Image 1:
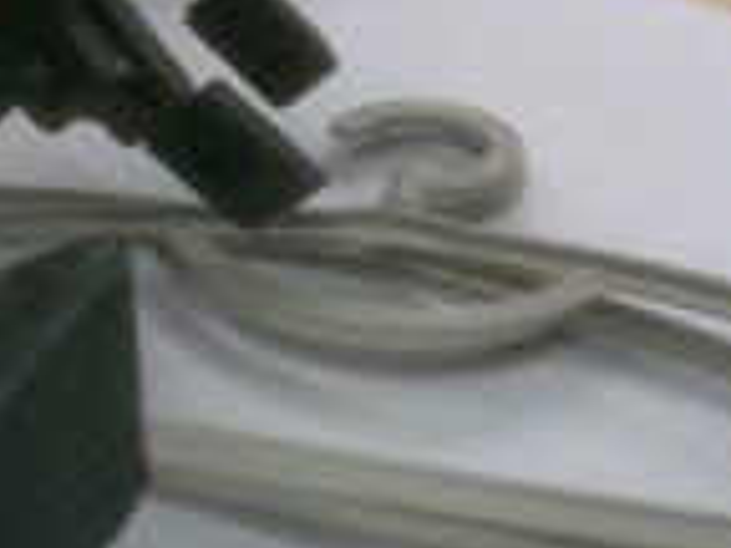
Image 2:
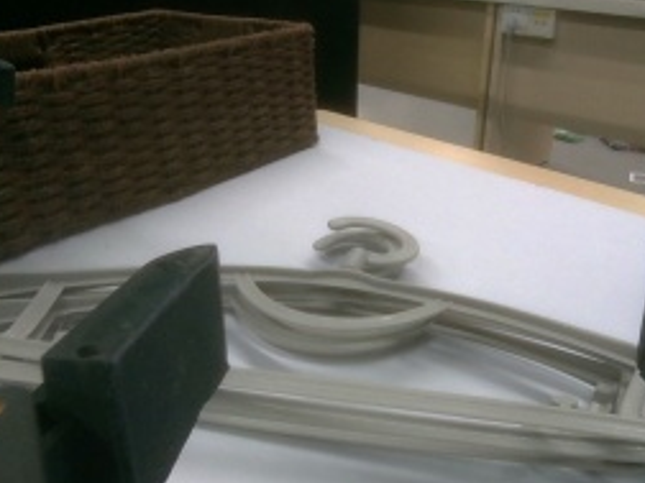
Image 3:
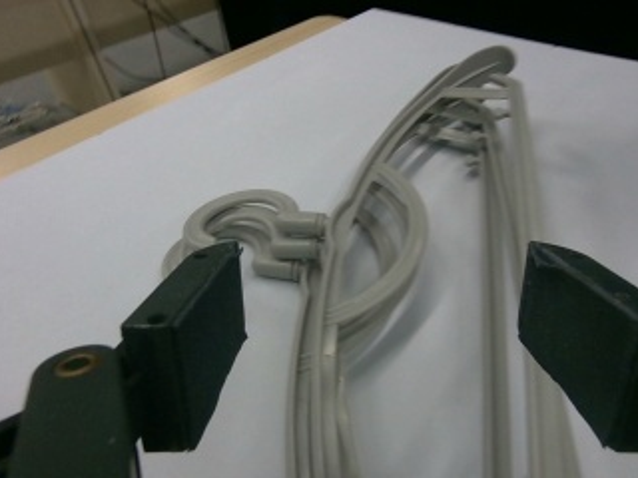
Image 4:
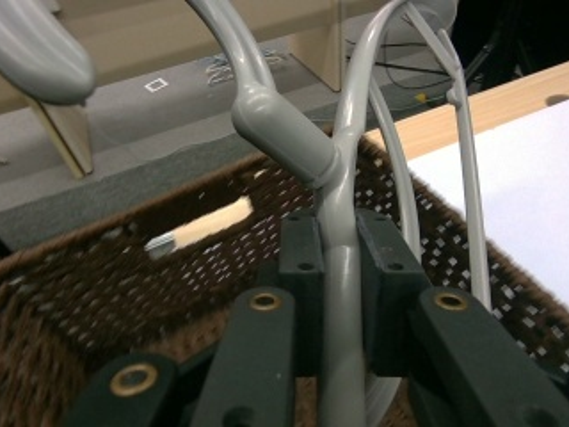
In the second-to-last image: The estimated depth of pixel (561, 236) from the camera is 0.257 metres.
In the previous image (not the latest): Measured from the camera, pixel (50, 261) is 0.278 metres away.
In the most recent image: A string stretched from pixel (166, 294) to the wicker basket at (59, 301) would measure 0.073 metres.
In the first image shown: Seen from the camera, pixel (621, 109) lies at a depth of 0.414 metres.
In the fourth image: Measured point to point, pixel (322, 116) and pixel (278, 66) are 0.536 metres apart.
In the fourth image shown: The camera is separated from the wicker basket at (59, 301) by 0.268 metres.
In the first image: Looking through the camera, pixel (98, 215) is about 0.323 metres away.
